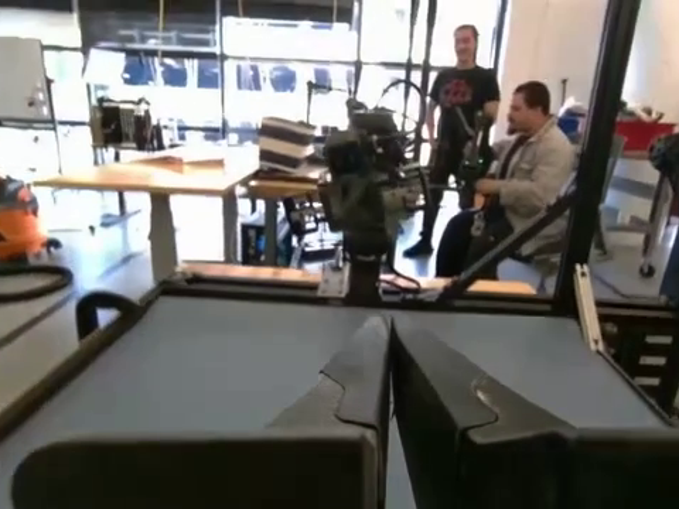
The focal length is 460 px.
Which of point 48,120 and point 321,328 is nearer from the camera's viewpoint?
point 321,328

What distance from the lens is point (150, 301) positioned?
796mm

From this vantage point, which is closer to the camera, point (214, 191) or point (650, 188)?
point (214, 191)

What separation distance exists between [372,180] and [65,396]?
46.2 centimetres

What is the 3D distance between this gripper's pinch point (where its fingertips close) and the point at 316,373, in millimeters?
545

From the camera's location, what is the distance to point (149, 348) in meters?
0.668

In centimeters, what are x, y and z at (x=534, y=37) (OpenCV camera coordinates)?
(164.4, -183.7, 384.4)

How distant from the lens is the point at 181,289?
842 millimetres

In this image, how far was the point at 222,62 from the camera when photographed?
13.498ft

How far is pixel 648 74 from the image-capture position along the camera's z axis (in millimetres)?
3529

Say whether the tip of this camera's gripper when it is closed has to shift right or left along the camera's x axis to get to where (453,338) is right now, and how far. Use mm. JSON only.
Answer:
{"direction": "right", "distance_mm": 173}

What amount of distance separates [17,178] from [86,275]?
0.703 m

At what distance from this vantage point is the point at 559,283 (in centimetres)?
82.3

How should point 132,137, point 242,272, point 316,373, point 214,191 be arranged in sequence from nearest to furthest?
point 316,373
point 242,272
point 214,191
point 132,137

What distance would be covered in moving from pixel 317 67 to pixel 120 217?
7.083ft

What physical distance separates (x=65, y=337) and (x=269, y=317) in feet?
5.815

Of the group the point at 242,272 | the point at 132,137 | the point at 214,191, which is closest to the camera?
the point at 242,272

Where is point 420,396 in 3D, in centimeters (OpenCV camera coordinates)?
(1.3, 2.3, 7.5)

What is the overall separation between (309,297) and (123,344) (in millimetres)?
317

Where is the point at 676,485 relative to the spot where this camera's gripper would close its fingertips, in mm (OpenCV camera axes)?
(16, -2, -74)

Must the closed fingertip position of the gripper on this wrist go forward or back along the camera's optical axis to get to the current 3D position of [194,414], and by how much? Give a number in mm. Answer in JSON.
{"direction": "forward", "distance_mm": 424}

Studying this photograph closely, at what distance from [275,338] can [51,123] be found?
13.737 feet

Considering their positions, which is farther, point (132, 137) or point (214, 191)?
point (132, 137)

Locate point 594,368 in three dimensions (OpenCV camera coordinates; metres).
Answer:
(0.383, 0.171, 0.676)

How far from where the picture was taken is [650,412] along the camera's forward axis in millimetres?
577

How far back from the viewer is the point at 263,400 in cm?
56.8

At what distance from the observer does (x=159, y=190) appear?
1.744m
